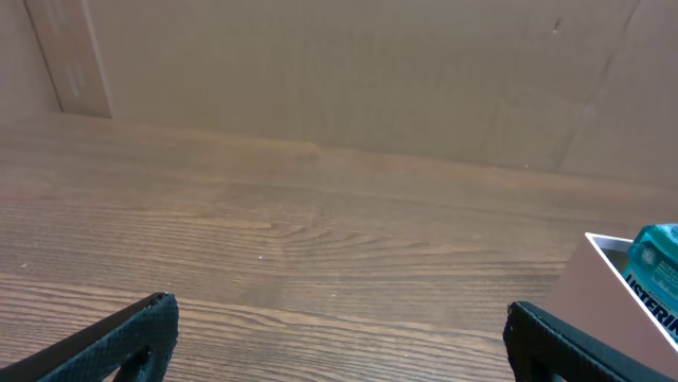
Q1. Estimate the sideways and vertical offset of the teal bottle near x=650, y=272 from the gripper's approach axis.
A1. right by 20.3cm, down by 7.2cm

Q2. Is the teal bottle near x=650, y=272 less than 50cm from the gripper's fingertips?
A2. yes

